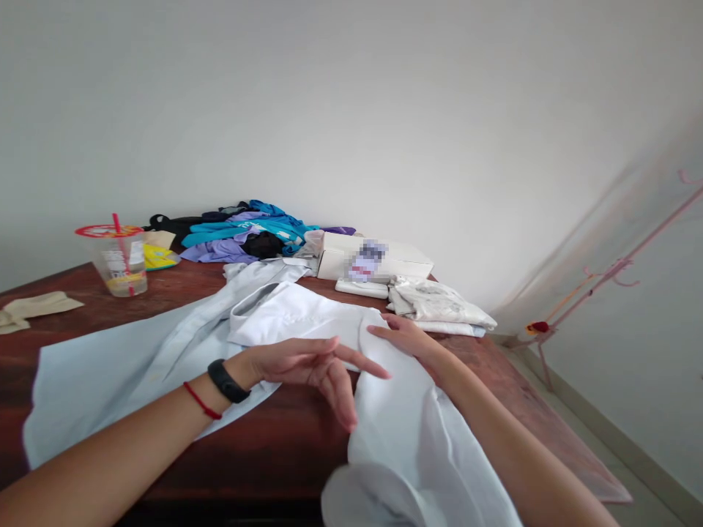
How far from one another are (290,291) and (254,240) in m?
0.286

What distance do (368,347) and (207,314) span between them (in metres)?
0.296

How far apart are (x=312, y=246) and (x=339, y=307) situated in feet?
1.208

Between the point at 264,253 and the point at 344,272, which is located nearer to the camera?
the point at 344,272

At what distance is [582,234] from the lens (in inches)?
45.87

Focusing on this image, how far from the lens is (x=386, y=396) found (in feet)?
1.079

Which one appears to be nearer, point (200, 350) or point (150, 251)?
point (200, 350)

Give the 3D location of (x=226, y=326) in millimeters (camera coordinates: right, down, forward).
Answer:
(-226, 151, 410)

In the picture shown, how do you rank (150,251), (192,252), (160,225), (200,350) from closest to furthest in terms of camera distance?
(200,350) → (150,251) → (192,252) → (160,225)

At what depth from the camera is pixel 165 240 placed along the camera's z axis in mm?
616

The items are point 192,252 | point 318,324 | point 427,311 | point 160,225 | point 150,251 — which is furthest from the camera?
point 160,225

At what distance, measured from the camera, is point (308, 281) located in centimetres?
65.9

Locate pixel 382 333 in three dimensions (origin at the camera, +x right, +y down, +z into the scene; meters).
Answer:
(0.056, 0.166, 0.408)

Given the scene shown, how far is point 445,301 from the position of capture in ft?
1.743

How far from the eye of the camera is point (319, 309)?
1.587 feet

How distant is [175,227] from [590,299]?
1.889 metres

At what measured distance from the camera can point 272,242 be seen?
0.742 m

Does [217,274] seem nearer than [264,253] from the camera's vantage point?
Yes

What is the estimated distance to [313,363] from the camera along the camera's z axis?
28.0 cm

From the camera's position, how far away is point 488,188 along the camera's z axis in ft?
3.426

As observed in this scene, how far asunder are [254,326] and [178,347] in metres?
0.110

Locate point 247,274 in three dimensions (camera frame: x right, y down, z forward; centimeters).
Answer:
(-27.0, 3.6, 58.4)

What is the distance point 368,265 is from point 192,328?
0.438 meters
